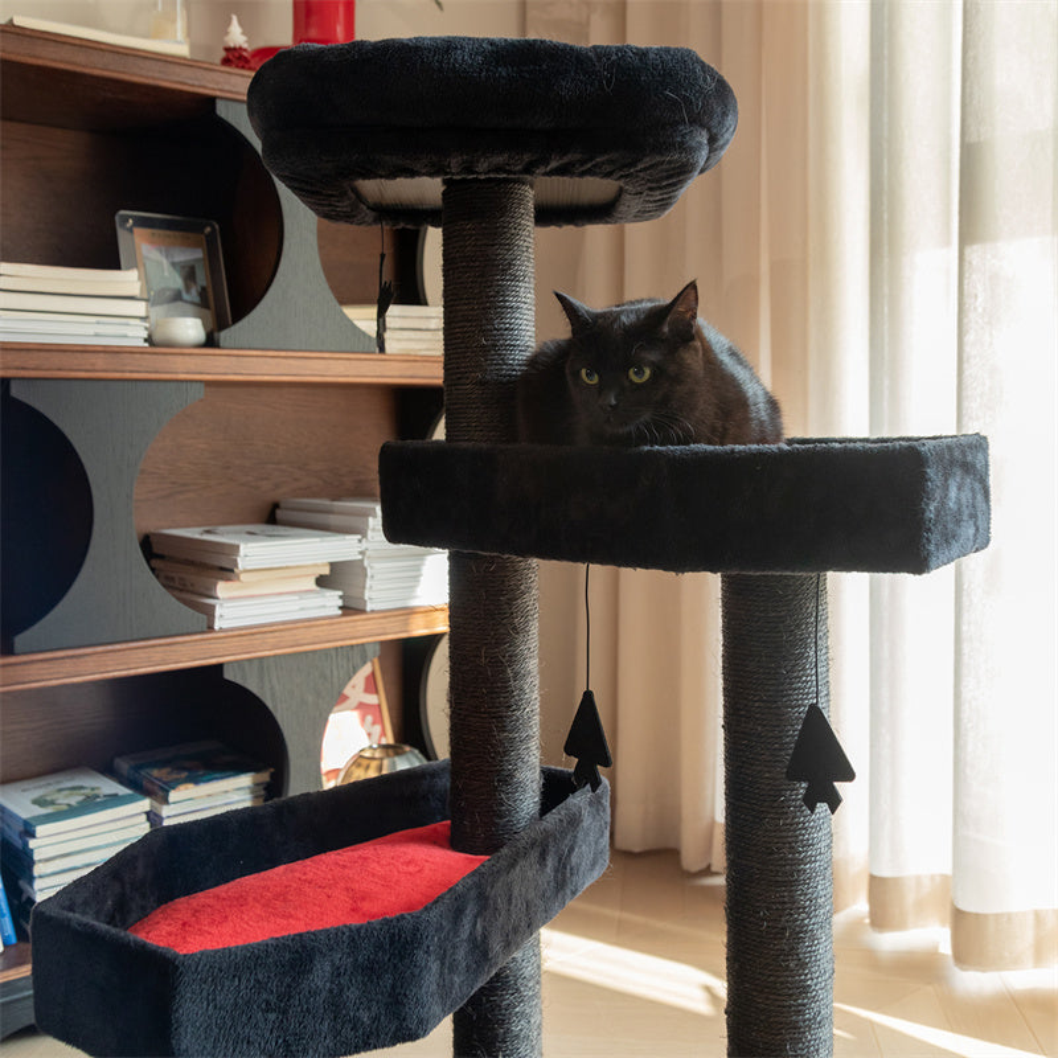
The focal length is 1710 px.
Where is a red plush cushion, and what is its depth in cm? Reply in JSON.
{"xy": [315, 893], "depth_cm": 154.7}
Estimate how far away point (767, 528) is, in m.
1.43
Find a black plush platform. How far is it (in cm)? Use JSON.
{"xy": [697, 504], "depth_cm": 145.4}
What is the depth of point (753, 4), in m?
2.42
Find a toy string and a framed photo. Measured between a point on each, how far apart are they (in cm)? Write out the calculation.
Toy string: at (587, 631), depth ≈ 159.1 cm
Framed photo: at (176, 269), depth ≈ 233.1 cm
Difference in the image plane ≈ 69.9 cm
Depth difference = 233.1 - 159.1 = 74.0 cm
Straight-line distance = √(difference in the image plane² + depth difference²) = √(69.9² + 74.0²) = 101.8 cm
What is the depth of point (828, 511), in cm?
141.4
